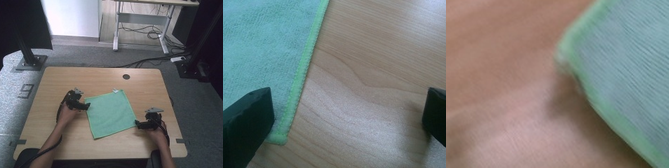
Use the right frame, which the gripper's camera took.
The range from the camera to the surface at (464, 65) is 124mm.
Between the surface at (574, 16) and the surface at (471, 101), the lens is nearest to the surface at (471, 101).
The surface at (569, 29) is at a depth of 134mm.
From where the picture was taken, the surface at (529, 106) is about 118mm away.
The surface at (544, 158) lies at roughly 110mm from the camera.
